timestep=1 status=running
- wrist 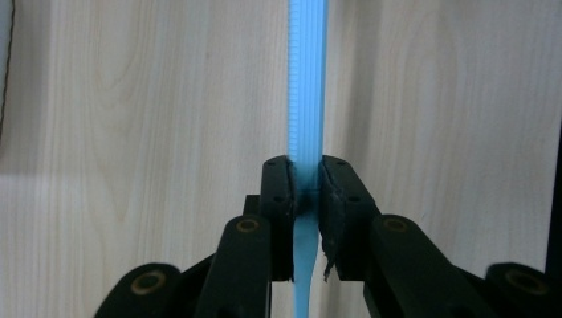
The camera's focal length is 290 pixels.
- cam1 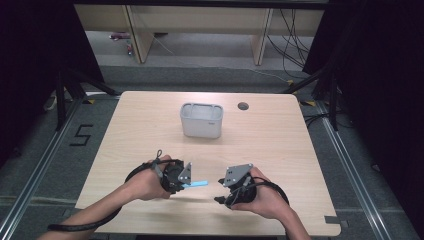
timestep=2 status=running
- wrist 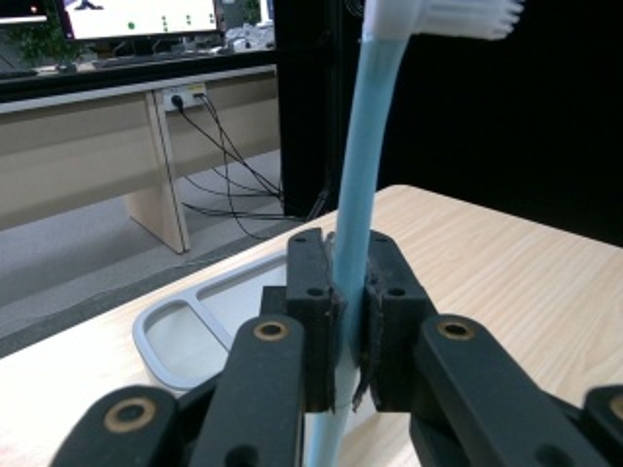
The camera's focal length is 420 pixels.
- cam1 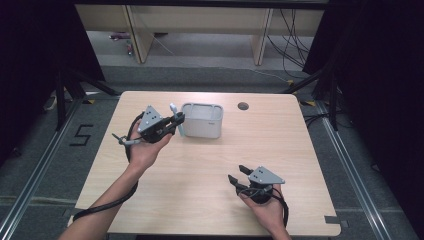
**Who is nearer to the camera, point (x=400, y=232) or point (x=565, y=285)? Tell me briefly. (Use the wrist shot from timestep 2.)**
Point (x=565, y=285) is the nearer one.

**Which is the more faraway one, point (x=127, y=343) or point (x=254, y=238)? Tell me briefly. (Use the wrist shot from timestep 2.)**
Point (x=254, y=238) is farther.

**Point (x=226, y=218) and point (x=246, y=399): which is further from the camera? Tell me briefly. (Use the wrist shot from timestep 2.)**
Farther: point (x=226, y=218)

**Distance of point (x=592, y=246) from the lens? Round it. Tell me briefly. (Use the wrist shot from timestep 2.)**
The depth is 49 cm.

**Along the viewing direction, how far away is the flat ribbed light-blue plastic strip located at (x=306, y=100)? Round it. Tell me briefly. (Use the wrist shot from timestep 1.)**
Maybe 8 cm.

